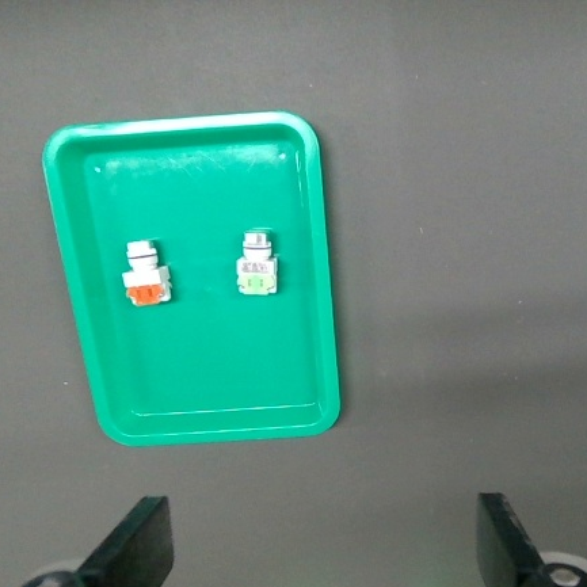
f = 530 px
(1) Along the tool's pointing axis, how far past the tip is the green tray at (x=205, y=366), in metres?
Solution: 0.416m
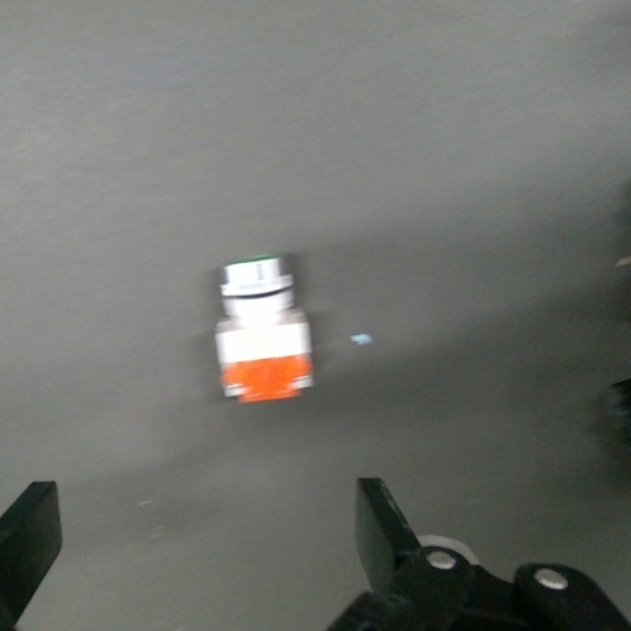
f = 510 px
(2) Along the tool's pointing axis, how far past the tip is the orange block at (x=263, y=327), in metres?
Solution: 0.068m
